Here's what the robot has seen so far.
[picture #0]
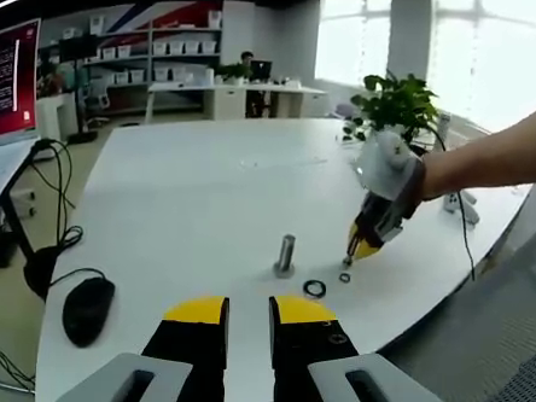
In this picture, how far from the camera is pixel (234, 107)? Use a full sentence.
Relative to the camera, pixel (234, 107) sits at a depth of 3.14m.

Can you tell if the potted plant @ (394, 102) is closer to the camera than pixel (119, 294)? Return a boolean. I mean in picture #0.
False

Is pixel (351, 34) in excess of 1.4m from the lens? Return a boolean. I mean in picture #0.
True

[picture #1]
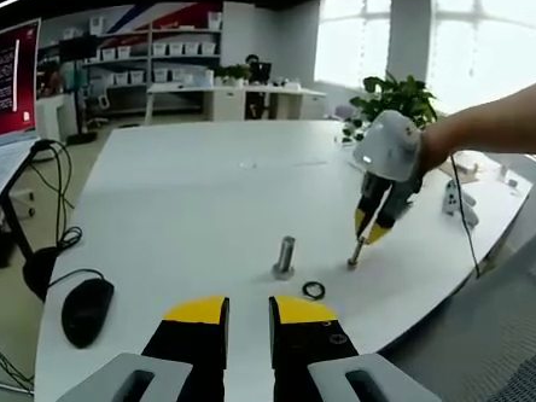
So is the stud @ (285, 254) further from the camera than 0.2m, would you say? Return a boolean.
True

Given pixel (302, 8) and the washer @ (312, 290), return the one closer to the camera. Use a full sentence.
In the depth comparison of pixel (302, 8) and the washer @ (312, 290), the closer one is the washer @ (312, 290).

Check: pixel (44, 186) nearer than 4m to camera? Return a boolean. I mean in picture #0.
True

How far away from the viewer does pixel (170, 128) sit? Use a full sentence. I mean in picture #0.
From the look of it, pixel (170, 128) is 1.06m from the camera.

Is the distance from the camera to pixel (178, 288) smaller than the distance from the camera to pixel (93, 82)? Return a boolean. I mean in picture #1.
True

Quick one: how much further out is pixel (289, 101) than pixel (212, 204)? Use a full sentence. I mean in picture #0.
The extra depth of pixel (289, 101) over pixel (212, 204) is 3.19m.

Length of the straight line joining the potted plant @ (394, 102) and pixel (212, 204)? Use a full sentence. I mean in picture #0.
Taking depth into account, the potted plant @ (394, 102) and pixel (212, 204) are 0.89m apart.

